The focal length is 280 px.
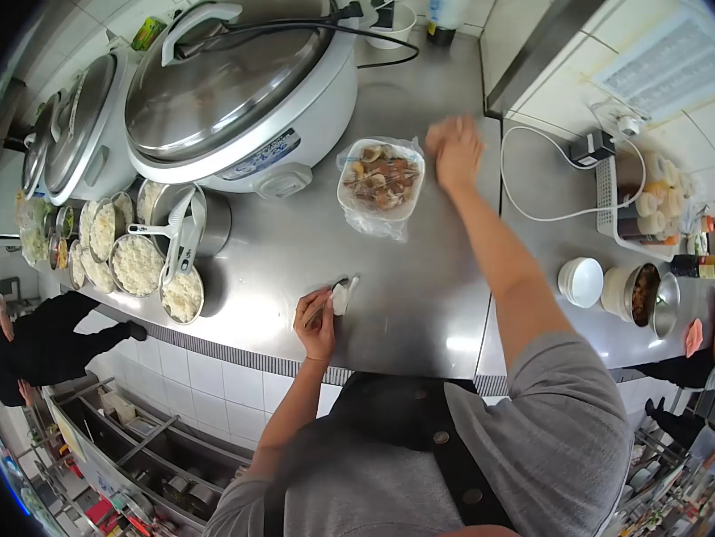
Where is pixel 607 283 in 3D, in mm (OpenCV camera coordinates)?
(614, 38, 467)

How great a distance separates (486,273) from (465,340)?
0.690 feet

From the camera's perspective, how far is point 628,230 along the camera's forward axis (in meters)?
0.40

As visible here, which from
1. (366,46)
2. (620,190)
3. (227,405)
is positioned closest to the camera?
(620,190)

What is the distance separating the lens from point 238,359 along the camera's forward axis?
161.7 cm

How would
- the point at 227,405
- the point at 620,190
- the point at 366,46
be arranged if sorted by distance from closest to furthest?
the point at 620,190
the point at 366,46
the point at 227,405

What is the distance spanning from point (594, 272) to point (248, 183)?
0.72 metres

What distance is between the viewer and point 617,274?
0.46 m

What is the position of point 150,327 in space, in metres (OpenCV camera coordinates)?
(-1.564, 0.435, 1.600)

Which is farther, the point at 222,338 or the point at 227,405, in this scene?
the point at 227,405

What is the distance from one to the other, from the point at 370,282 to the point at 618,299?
0.61 m

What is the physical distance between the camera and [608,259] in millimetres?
502

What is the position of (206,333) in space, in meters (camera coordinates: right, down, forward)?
(-0.372, 0.157, 0.590)

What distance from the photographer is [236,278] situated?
0.59 metres

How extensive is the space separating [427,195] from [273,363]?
1480mm

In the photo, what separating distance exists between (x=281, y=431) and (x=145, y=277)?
48.1 cm

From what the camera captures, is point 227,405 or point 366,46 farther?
point 227,405

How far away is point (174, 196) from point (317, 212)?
332 mm

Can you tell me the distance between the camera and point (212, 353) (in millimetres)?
1600

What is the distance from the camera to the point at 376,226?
1.591 ft

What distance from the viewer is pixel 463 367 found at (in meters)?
0.55

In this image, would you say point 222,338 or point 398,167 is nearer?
point 398,167

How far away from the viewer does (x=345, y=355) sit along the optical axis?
557 mm
